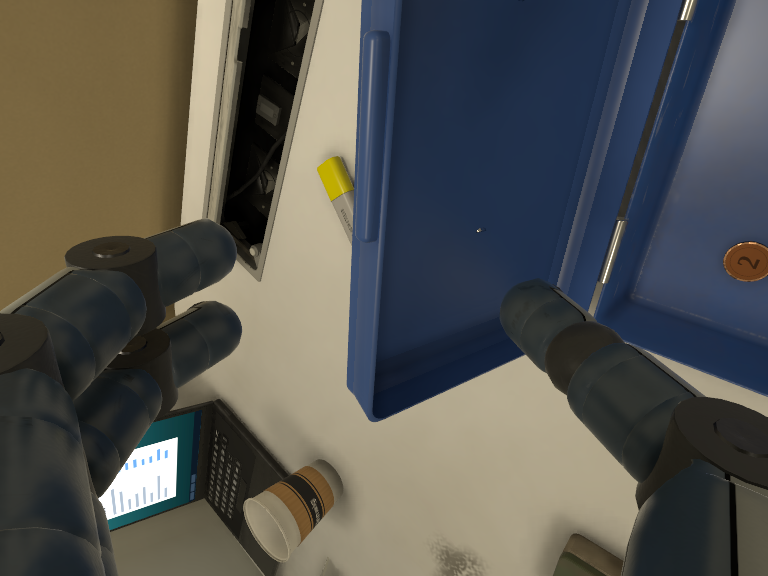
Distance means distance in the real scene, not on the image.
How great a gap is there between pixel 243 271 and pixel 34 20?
0.34 meters

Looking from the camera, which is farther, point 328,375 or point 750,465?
point 328,375

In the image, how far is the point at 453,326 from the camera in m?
0.27

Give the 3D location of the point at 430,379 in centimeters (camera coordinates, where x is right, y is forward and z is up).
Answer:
(2.4, 25.0, -4.8)

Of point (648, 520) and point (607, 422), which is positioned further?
point (607, 422)

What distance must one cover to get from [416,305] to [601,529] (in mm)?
318

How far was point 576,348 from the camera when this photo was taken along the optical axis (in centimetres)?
10.3

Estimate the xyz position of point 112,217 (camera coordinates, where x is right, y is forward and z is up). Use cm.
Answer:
(-37.8, 66.8, 9.8)

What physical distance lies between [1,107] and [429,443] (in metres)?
0.57

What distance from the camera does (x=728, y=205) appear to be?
283mm

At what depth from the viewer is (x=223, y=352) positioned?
12.3 centimetres

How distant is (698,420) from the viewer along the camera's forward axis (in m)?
0.08

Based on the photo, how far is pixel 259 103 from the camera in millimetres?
574

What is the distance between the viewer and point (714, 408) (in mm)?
83

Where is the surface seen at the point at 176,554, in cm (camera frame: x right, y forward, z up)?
(-43.6, 100.9, -56.0)

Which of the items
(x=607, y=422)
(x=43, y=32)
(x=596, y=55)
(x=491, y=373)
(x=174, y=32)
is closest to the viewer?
(x=607, y=422)

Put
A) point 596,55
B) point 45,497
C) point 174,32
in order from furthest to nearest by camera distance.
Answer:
point 174,32, point 596,55, point 45,497

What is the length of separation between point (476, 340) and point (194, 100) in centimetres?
50.5

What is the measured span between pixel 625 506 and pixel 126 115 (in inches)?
26.63

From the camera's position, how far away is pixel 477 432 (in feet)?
1.56

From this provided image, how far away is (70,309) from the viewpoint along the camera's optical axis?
7.7 cm

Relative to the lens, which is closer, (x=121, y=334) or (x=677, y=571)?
(x=677, y=571)

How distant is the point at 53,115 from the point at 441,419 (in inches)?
21.17
